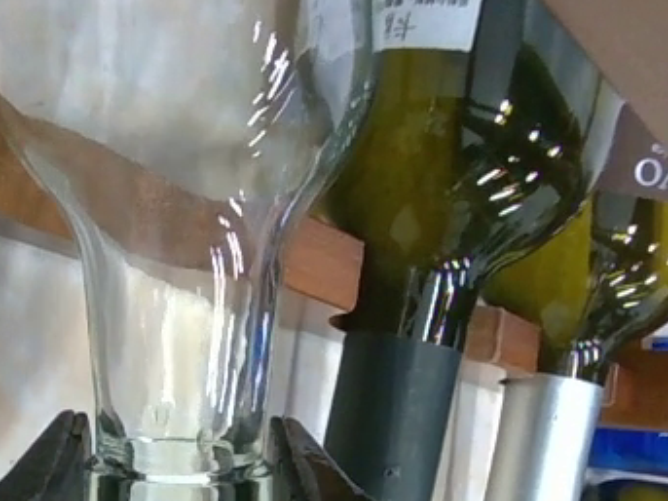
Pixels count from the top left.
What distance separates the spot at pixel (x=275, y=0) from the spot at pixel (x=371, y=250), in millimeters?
91 mm.
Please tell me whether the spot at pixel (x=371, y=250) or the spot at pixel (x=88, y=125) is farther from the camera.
The spot at pixel (x=371, y=250).
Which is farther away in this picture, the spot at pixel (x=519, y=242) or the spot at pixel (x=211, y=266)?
The spot at pixel (x=519, y=242).
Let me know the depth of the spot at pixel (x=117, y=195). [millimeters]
113 mm.
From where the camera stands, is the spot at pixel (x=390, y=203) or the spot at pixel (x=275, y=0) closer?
The spot at pixel (x=275, y=0).
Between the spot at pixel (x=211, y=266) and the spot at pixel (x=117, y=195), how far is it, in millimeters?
16 mm.
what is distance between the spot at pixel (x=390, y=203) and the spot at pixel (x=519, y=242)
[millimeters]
33 mm.
